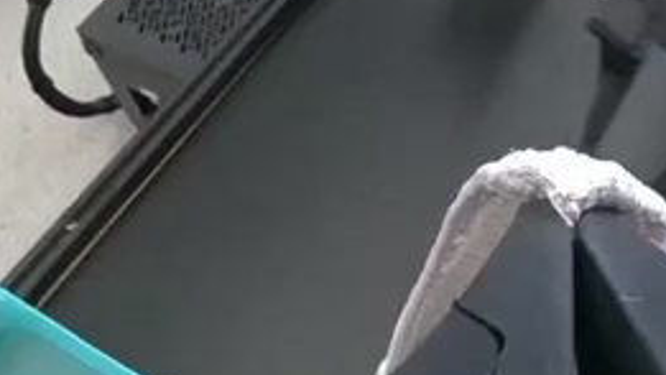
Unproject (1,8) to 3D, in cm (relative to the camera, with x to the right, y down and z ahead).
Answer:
(-66.9, -37.3, 182.0)

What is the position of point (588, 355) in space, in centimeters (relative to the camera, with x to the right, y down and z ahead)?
(2.7, 1.8, 8.7)

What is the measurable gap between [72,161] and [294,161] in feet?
3.62

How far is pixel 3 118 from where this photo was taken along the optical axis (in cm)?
169.1

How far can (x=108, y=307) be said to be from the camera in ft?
1.90

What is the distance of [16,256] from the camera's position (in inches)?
61.06

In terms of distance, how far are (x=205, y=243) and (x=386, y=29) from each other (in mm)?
218

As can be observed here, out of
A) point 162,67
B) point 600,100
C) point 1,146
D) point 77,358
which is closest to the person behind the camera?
point 77,358

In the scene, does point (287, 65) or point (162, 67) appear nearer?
point (287, 65)

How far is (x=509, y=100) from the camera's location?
618 millimetres

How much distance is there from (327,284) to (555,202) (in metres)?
0.47

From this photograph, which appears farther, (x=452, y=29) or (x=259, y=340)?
(x=452, y=29)

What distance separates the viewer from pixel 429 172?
59.7cm

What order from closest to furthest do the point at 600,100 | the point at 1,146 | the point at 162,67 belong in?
1. the point at 600,100
2. the point at 162,67
3. the point at 1,146

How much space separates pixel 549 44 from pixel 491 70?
5.5cm

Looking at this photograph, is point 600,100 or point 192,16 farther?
point 192,16

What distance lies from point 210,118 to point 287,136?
0.196ft

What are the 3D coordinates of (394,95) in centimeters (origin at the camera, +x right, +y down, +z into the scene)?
(4.8, -7.0, 63.0)

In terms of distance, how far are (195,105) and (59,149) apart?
3.558 feet

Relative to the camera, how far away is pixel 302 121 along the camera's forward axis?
62.9 cm

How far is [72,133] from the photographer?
5.437ft

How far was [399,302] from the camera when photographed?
21.85 inches

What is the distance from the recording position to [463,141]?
60.6 centimetres
